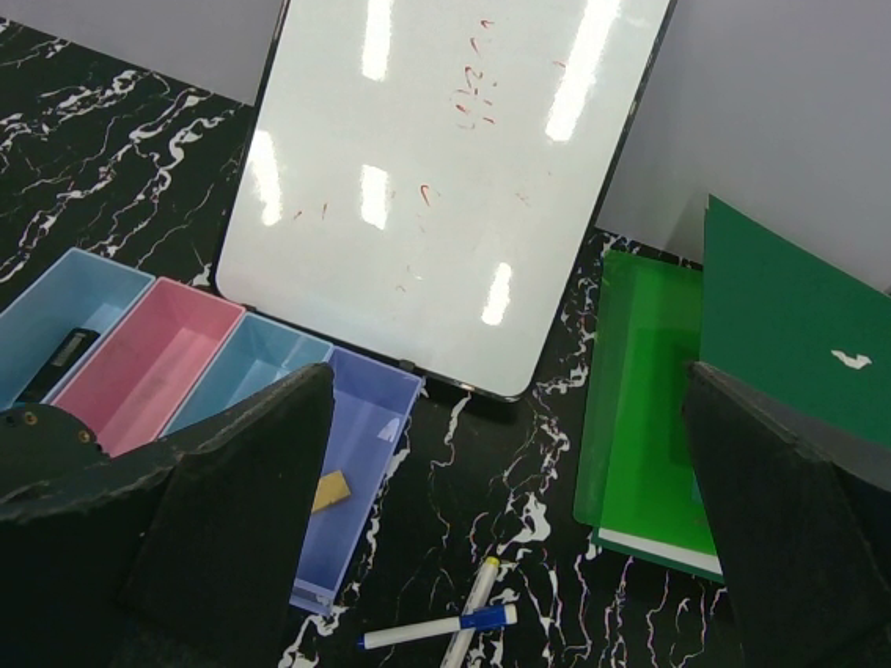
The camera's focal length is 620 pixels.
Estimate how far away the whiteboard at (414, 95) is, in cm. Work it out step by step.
True size ~ 29.4 cm
Edge pixels: (274, 46), (613, 166)
Size in pixels = sqrt((613 - 274)**2 + (166 - 46)**2) = 360 px
Depth = focal length * true size / size in pixels = 620 * 29.4 / 360 = 50.6 cm
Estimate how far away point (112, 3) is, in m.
0.659
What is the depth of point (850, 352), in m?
0.560
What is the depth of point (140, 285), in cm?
48.8
